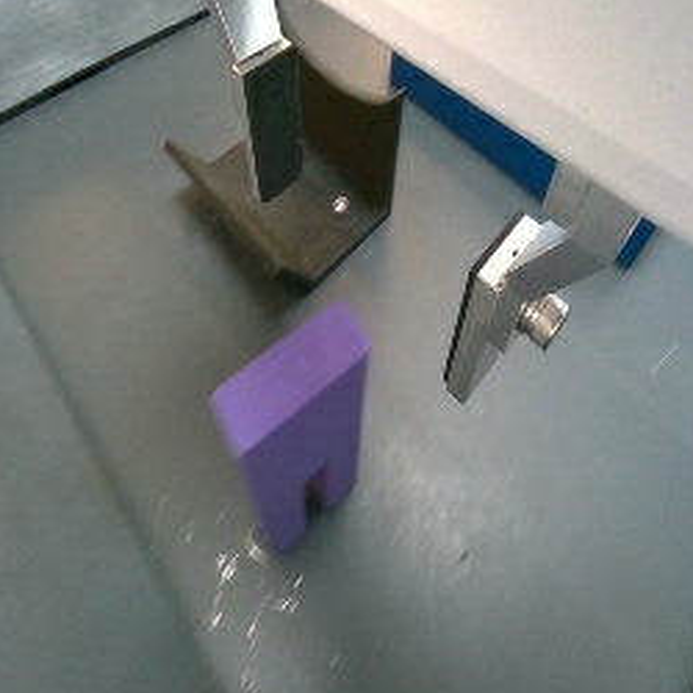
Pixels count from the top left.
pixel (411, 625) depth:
20.4 centimetres.
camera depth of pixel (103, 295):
28.0 centimetres.
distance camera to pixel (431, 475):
23.5 centimetres.
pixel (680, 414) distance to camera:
25.5 centimetres.
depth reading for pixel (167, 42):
40.8 centimetres.
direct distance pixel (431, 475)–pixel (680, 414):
15.4 centimetres.
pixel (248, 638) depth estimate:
20.0 centimetres.
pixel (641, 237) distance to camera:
28.5 centimetres.
